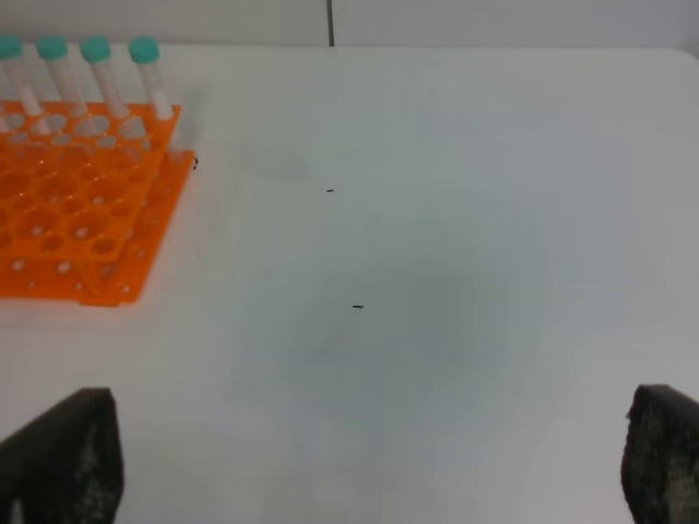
1. Distance of the surface at <455, 386> from the lens? Give it in centimeters. Return JSON.
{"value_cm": 42.9}
2. how far away is the surface at <174, 464> from the camera in this shot
Give it in centimeters. Return JSON.
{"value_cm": 39.8}
3. Can you see whether the surface at <185, 197> or the surface at <162, 469> is farther from the camera? Return JSON.
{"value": "surface at <185, 197>"}
4. For my depth test, please say which of the surface at <342, 261> and the surface at <107, 32> is the farther object. Return JSON.
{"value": "surface at <107, 32>"}
5. Distance of the surface at <45, 207> from the lens? Give it in centimeters. Return JSON.
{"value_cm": 47.4}
6. I'd like to know the distance between the surface at <342, 261> and the surface at <455, 386>. Give it in centimeters. Return JSON.
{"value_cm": 13.3}
